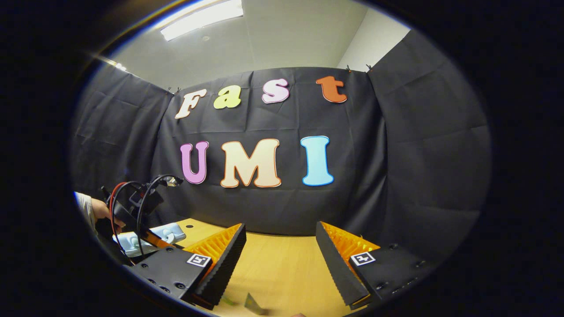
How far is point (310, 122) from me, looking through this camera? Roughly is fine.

about 82 cm

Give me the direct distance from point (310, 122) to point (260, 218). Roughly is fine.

about 73 cm

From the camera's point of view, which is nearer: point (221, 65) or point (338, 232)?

point (338, 232)

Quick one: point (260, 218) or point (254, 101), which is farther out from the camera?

point (254, 101)

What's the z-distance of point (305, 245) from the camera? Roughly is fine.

about 62 cm

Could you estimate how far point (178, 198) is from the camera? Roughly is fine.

about 83 cm

